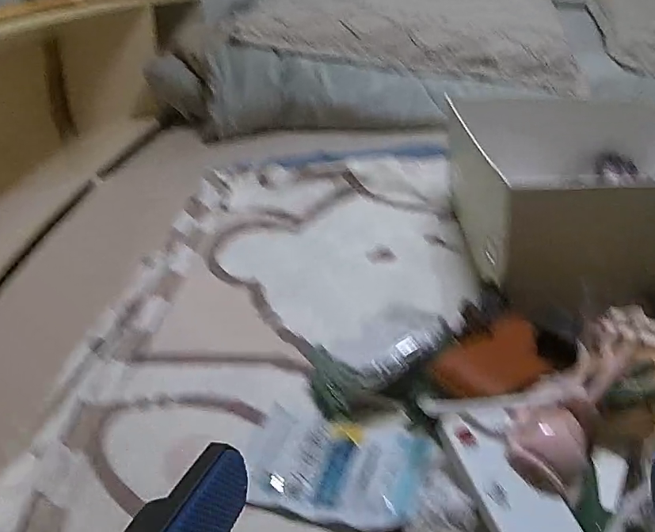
Between the white cardboard box at column 648, row 227 and the blue-white packet at column 331, row 465, the one lying at greater depth is the white cardboard box.
Between the patterned blanket at column 307, row 275 and pixel column 137, row 236, the one lying at greater depth is pixel column 137, row 236.
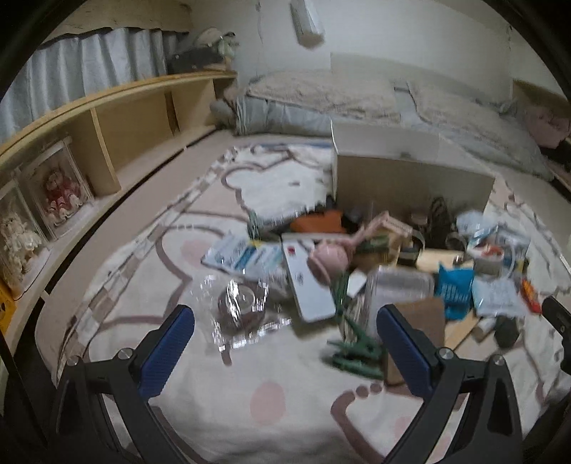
Between the open cardboard box at column 410, row 178 and the white card at column 307, row 282, the one lying at greater depth is the open cardboard box.
Between pixel column 185, row 94 and pixel column 373, row 197, the one lying at greater depth is pixel column 185, row 94.
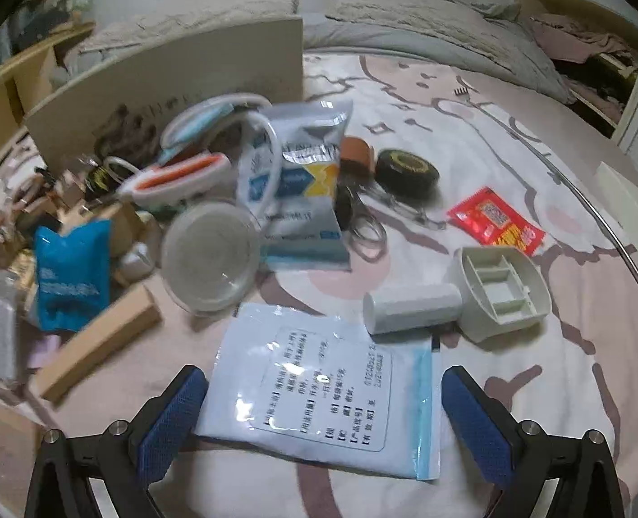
Between pixel column 378, row 347 and pixel column 349, row 415, the one lying at greater depth is pixel column 378, row 347.
Between pixel column 291, row 364 and pixel column 153, row 227, the one lying at greater depth is pixel column 153, row 227.
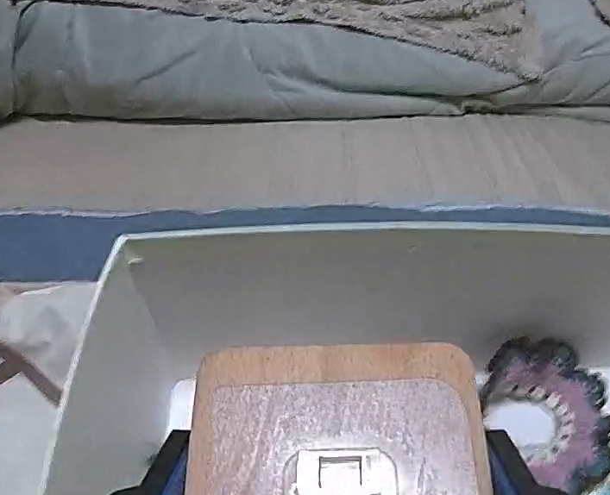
Between the open white box at column 415, row 272 and pixel column 118, row 230, the one lying at greater depth is pixel column 118, row 230.
Between pixel column 422, row 390 and pixel column 342, row 335, the one lying at greater depth is pixel column 342, row 335.
